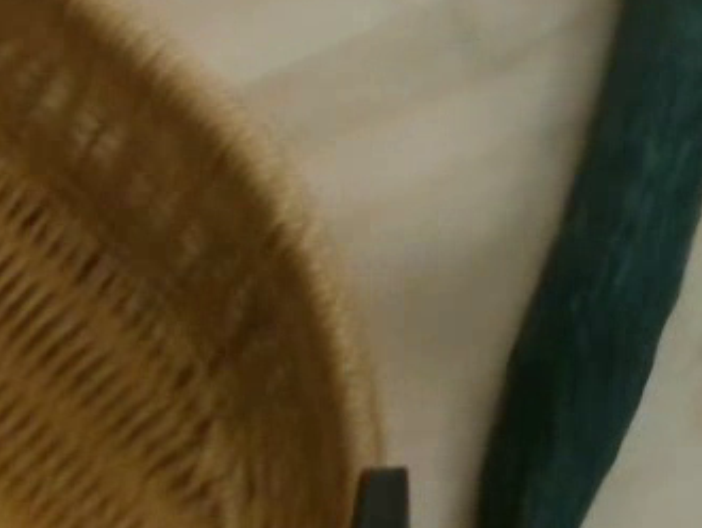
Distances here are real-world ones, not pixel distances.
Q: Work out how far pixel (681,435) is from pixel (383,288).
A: About 9.0 cm
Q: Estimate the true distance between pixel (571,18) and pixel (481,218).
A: About 6.3 cm
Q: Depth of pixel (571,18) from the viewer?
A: About 36.0 cm
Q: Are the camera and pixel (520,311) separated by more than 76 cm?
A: No
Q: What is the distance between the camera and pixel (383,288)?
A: About 35.4 cm
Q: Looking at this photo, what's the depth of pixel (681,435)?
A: About 33.4 cm
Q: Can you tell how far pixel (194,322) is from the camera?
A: About 34.5 cm
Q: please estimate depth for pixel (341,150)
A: About 36.3 cm
